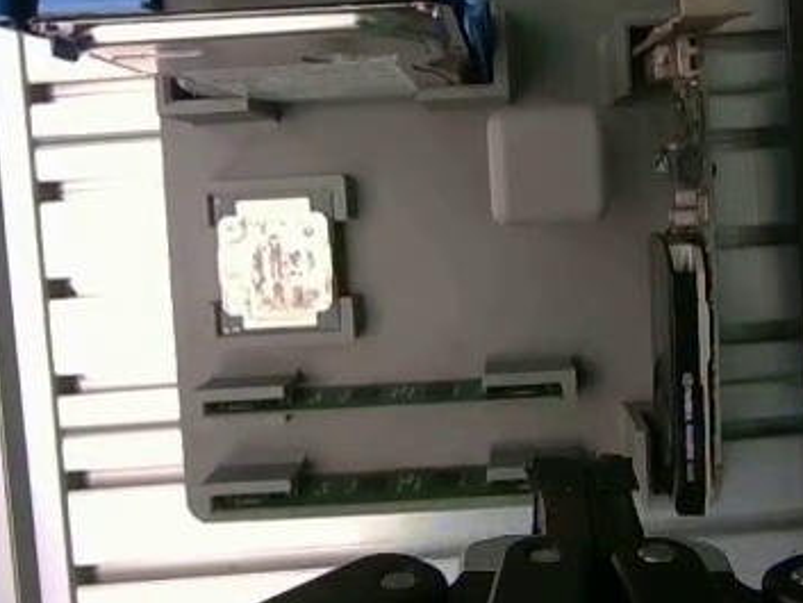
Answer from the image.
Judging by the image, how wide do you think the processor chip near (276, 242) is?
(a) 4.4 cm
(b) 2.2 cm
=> a
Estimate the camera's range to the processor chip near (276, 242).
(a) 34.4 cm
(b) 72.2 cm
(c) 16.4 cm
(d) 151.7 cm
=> a
